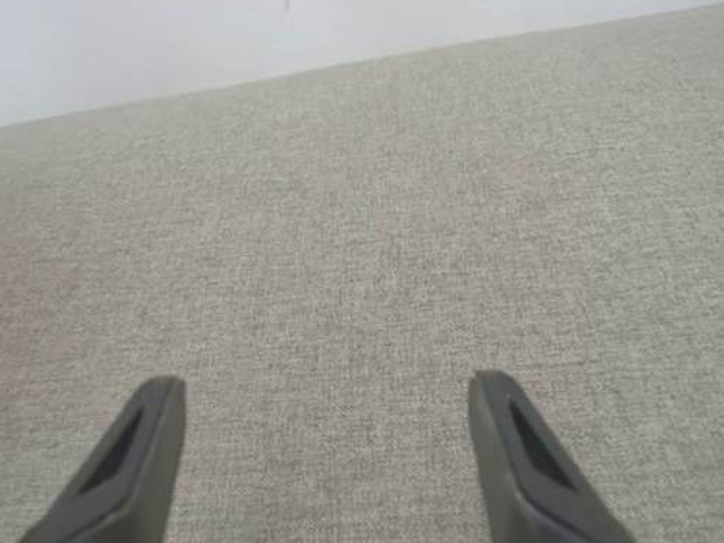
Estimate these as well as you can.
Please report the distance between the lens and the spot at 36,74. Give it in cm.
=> Its depth is about 54.9 cm.
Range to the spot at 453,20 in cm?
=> That's 51.2 cm.
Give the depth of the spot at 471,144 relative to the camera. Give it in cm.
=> Looks like 25.1 cm.
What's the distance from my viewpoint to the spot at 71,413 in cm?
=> About 17.5 cm.
